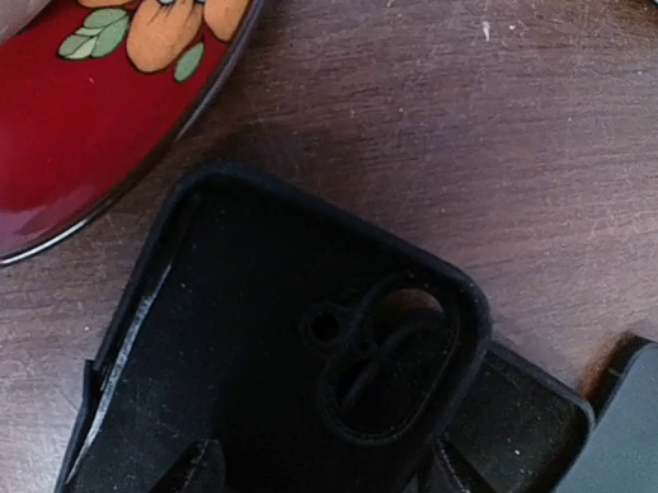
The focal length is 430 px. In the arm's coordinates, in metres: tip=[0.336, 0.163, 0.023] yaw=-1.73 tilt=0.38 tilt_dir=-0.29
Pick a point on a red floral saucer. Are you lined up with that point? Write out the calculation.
Red floral saucer: pixel (28, 142)
Spot straight below the gripper: (323, 466)
Error right in the image ≈ -0.070 m
Error up in the image ≈ 0.079 m
Image right, in the arm's axes = (cos(yaw), sin(yaw)) = (cos(-1.73), sin(-1.73)) = (-0.159, -0.987)
Image up, in the arm's axes = (-sin(yaw), cos(yaw)) = (0.987, -0.159)
Move = error right × image right + error up × image up = -0.070 × (-0.159, -0.987) + 0.079 × (0.987, -0.159) = (0.089, 0.057) m
Goal = tip + move = (0.336, 0.163) + (0.089, 0.057) = (0.425, 0.220) m
Length of the move = √(0.089² + 0.057²) = 0.106 m
Lined up (within 0.02 m)? 0.106 ≥ 0.02, so no
